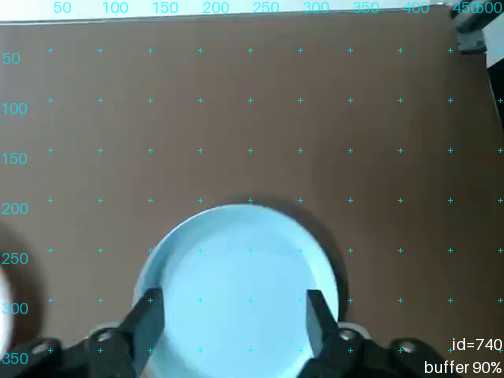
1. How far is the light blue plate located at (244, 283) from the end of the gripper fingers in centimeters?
14.2 centimeters
